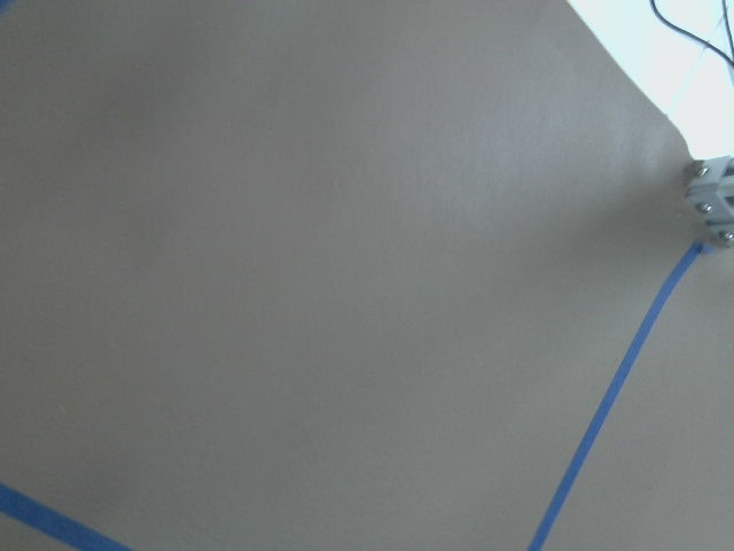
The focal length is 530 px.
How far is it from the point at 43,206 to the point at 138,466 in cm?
12.7

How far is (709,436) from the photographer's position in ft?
1.33

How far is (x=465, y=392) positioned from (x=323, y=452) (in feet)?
0.30

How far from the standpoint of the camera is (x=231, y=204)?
266 mm

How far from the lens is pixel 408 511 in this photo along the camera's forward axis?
308 mm

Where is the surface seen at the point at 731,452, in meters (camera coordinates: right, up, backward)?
(0.287, -0.138, -0.416)

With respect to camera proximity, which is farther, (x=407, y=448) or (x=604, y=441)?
(x=604, y=441)

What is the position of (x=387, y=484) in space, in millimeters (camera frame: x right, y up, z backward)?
(11, -118, -303)

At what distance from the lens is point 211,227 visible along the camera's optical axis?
0.26 meters

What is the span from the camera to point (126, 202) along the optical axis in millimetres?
248

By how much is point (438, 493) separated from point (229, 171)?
218 millimetres

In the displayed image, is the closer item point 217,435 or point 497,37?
point 217,435

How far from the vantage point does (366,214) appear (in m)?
0.29

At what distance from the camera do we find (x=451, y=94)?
1.027ft

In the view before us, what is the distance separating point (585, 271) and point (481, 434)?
0.13 meters

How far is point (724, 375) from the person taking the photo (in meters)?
0.41

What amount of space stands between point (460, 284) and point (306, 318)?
0.318 ft

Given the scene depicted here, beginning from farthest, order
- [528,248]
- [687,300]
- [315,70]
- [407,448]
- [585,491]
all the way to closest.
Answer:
1. [687,300]
2. [585,491]
3. [528,248]
4. [407,448]
5. [315,70]

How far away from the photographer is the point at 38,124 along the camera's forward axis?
9.17 inches

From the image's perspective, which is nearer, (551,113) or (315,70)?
(315,70)

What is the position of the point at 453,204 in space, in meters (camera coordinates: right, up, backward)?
(0.051, 0.043, -0.315)

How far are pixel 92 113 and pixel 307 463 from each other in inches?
7.95

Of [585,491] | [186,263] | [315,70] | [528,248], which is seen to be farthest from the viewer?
[585,491]
